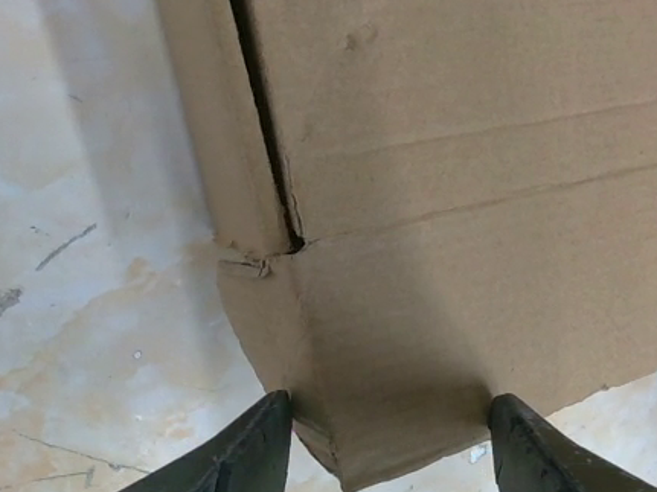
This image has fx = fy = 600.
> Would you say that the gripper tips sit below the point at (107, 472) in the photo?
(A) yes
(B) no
B
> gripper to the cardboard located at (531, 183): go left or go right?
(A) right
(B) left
A
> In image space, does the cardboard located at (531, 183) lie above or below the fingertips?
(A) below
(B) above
B
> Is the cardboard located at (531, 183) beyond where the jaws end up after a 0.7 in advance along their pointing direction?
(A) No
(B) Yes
B
